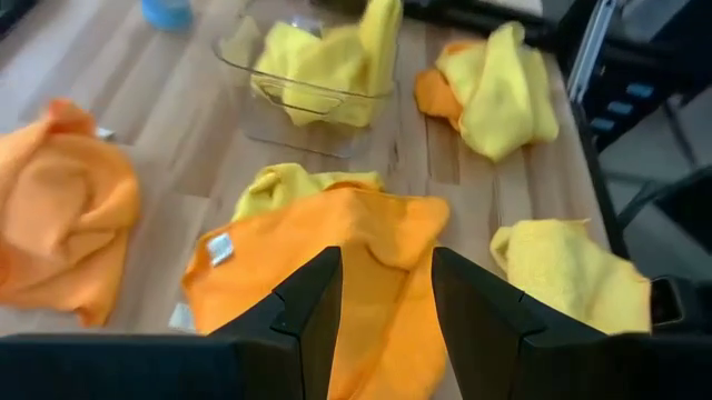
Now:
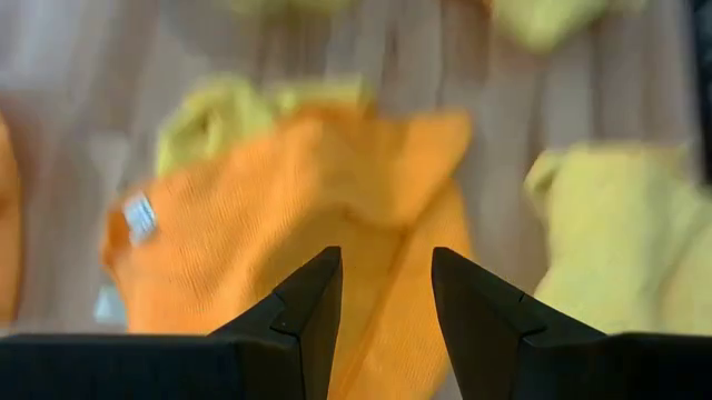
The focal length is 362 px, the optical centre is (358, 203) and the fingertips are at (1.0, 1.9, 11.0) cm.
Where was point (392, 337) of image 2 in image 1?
[399, 347]
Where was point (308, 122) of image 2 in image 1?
[344, 190]
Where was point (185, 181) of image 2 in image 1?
[258, 222]
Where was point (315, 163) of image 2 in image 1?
[348, 216]
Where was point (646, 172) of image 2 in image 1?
[568, 234]
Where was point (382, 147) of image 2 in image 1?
[390, 214]
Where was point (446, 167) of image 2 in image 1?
[436, 230]
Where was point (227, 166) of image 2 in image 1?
[288, 213]
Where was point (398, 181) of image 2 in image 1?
[402, 237]
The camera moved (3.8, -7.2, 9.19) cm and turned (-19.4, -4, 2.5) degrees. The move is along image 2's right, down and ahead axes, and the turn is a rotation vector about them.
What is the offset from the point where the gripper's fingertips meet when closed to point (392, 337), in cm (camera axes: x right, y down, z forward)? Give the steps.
Match in image 1: (399, 347)
Lens distortion: small
Without the rotation = (399, 347) rotated by (19.4, 4, -2.5) degrees = (425, 216)
Parallax in y = 216 - 337 = -121 px
Pixels from centre = 216 - 203 = 13 px
Depth = (focal length * move down - pixels from centre * move ahead) / parallax = (362 * (-7.2) - 13 * 9.19) / (-121) = (-2606.4 - 119.47) / (-121) = -2725.87 / (-121) = 22.5 cm
Right of the camera = (x - centre x) * depth / focal length = (392 - 358) * 22.5 / 362 = 2.1 cm
Down from the camera = (y - centre y) * depth / focal length = (337 - 203) * 22.5 / 362 = 8.3 cm
Offset = (right, down, depth) - fingertips = (2.1, 8.3, 22.5) - (1.0, 1.9, 11.0) = (1.1, 6.4, 11.5) cm
Between the fingers? no
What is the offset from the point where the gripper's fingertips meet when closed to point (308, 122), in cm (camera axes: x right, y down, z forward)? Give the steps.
Match in image 1: (344, 190)
Lens distortion: small
Without the rotation = (344, 190) rotated by (19.4, 4, -2.5) degrees = (366, 61)
Parallax in y = 61 - 122 = -61 px
Pixels from centre = 61 - 203 = -142 px
Depth = (focal length * move down - pixels from centre * move ahead) / parallax = (362 * (-7.2) - (-142) * 9.19) / (-61) = (-2606.4 - (-1304.98)) / (-61) = -1301.42 / (-61) = 21.3 cm
Right of the camera = (x - centre x) * depth / focal length = (308 - 358) * 21.3 / 362 = -2.9 cm
Down from the camera = (y - centre y) * depth / focal length = (122 - 203) * 21.3 / 362 = -4.8 cm
Offset = (right, down, depth) - fingertips = (-2.9, -4.8, 21.3) - (1.0, 1.9, 11.0) = (-3.9, -6.7, 10.3) cm
Between the fingers? no
